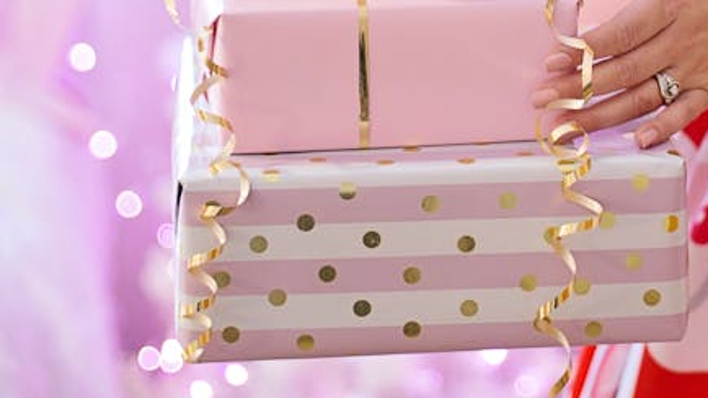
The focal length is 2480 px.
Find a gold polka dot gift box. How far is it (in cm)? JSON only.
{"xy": [420, 247], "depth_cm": 154.6}
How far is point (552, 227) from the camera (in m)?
1.55
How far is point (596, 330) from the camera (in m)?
1.58
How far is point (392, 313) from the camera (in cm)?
155.7
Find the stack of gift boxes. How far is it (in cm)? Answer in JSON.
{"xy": [390, 87], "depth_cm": 154.7}
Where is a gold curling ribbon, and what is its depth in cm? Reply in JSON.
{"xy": [573, 170], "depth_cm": 154.3}
